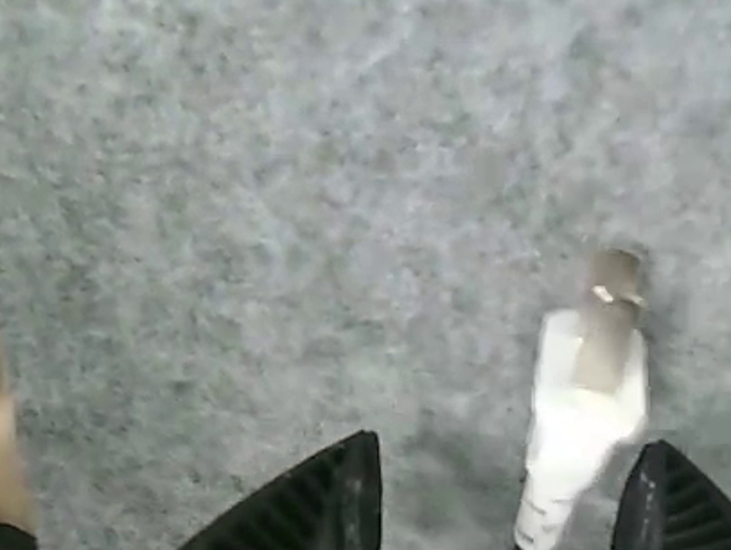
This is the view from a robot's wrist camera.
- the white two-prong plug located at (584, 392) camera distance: 116 millimetres
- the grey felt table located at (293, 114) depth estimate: 117 millimetres
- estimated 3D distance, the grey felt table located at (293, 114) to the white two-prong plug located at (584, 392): 58 millimetres
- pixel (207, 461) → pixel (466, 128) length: 76 millimetres
